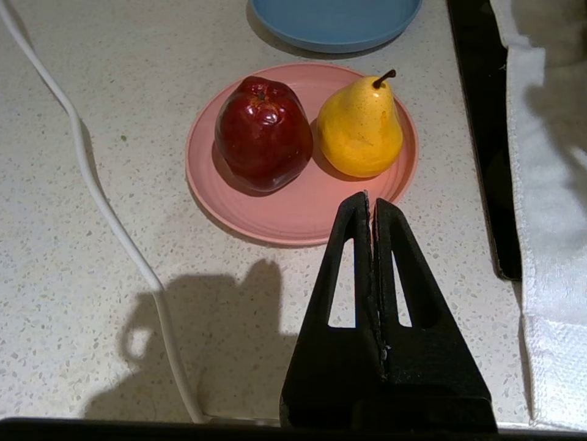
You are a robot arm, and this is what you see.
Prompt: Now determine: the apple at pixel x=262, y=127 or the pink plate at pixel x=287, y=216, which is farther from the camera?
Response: The pink plate, I'd say.

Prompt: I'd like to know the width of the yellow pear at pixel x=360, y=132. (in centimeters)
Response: Roughly 6.2 cm.

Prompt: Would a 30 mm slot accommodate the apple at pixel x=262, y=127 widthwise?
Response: No

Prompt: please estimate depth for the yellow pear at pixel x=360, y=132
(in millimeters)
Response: Somewhere near 288 mm.

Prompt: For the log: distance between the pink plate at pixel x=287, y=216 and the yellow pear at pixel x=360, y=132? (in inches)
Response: About 3.4 in, straight-line.

